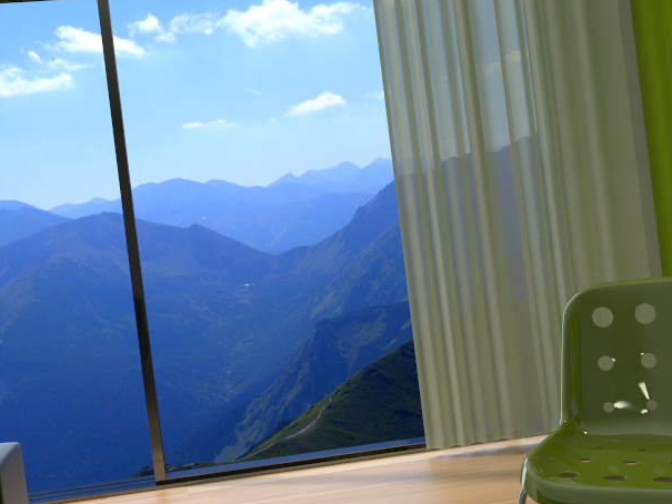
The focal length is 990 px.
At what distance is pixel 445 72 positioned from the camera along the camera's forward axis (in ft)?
13.3

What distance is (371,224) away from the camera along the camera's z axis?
33.5ft

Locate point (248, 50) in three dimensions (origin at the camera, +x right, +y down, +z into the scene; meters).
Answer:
(-0.92, -2.10, 10.22)

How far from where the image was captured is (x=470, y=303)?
4.06m

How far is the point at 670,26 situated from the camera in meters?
4.02

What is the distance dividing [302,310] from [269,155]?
165cm

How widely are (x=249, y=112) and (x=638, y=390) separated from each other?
8.30 metres

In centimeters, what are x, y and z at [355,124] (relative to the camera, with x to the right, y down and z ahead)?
(20, -131, 1020)

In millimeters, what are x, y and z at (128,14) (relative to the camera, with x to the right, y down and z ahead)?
(-2144, -2449, 10048)

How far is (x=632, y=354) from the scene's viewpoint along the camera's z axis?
2.29 metres

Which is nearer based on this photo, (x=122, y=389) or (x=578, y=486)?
(x=578, y=486)

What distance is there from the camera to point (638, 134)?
432cm

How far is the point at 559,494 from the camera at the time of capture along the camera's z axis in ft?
6.31

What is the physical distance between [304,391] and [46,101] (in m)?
3.99

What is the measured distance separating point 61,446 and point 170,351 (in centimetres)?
145

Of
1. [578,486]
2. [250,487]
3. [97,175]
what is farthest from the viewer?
[97,175]

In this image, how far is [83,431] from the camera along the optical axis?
9.89 metres

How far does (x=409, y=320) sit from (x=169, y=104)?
3.33 meters

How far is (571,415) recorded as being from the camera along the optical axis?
90.0 inches

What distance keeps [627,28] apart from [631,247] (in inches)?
37.4

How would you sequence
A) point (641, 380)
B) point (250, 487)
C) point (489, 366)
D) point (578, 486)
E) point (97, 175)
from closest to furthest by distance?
point (578, 486) → point (641, 380) → point (250, 487) → point (489, 366) → point (97, 175)

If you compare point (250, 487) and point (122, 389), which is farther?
point (122, 389)
